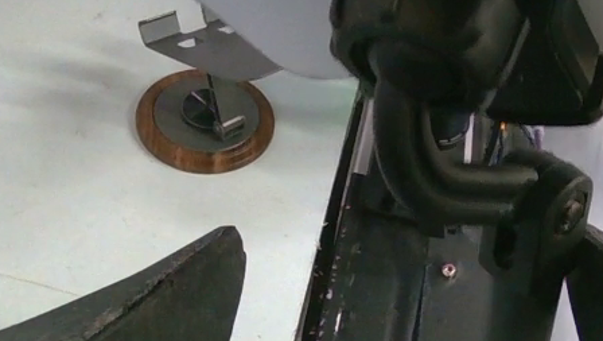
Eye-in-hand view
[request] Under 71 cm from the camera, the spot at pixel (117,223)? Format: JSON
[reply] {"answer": true}
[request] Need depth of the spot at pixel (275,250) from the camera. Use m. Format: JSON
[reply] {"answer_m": 0.379}
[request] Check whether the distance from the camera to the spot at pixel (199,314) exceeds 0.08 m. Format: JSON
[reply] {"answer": true}
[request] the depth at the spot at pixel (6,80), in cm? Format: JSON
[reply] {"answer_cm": 43.0}
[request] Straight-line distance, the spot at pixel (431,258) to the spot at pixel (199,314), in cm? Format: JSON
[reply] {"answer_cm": 28.0}
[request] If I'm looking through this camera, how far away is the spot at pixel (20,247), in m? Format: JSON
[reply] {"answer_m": 0.358}
